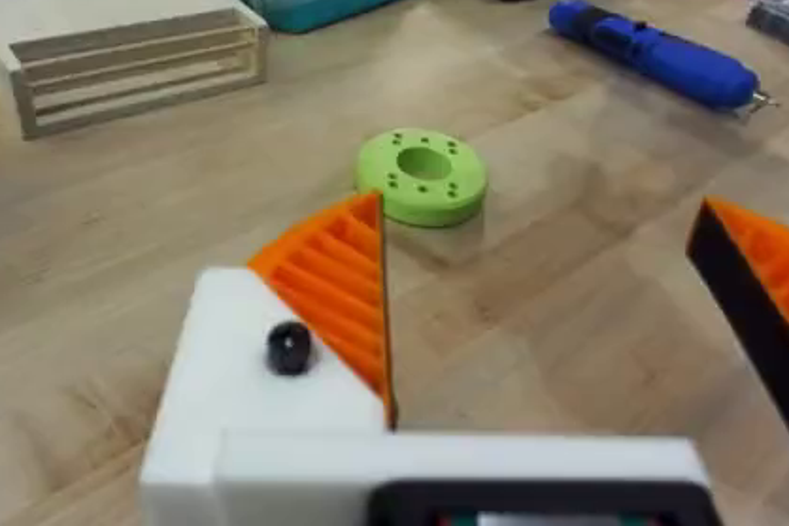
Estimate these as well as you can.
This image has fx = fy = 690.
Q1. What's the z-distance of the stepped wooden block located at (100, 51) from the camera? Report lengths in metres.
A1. 0.477m

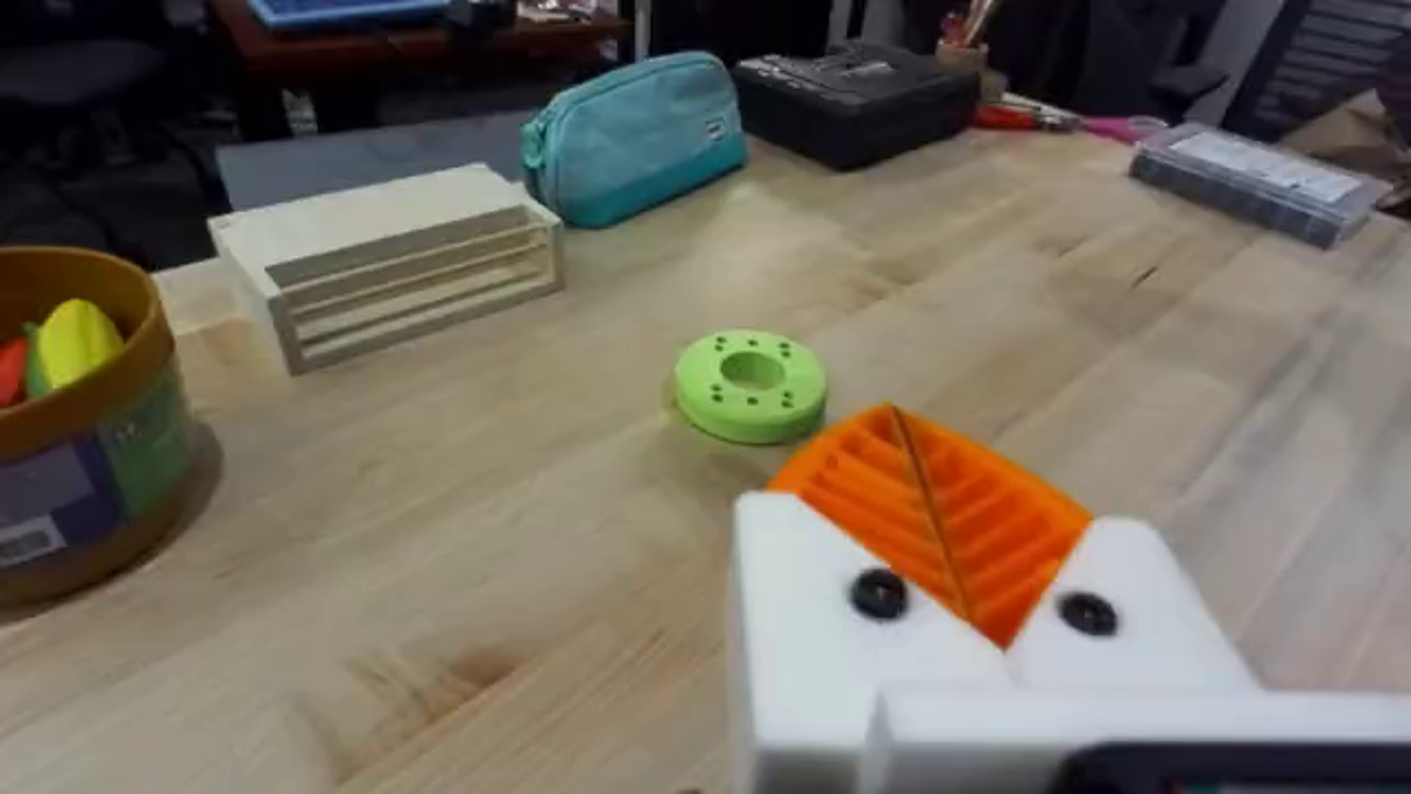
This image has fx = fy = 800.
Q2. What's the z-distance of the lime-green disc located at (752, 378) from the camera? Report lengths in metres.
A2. 0.478m

